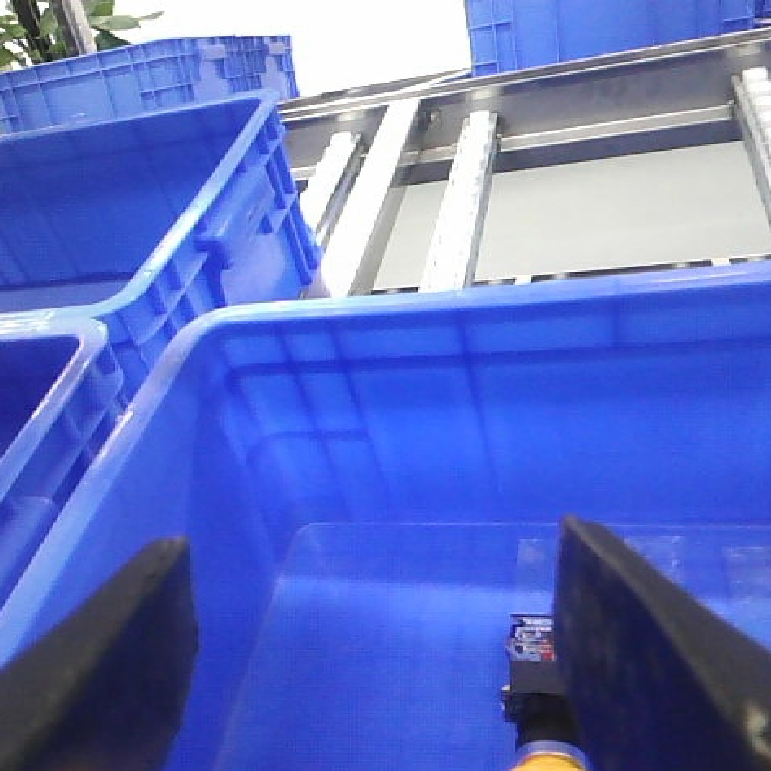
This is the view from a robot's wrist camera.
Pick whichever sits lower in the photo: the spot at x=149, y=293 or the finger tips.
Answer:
The finger tips
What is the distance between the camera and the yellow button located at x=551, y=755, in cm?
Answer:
Around 33.7 cm
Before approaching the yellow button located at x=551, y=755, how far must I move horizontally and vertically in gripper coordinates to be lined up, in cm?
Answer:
Right by 7.8 cm, down by 19.9 cm
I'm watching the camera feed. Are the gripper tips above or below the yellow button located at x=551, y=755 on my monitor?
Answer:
Above
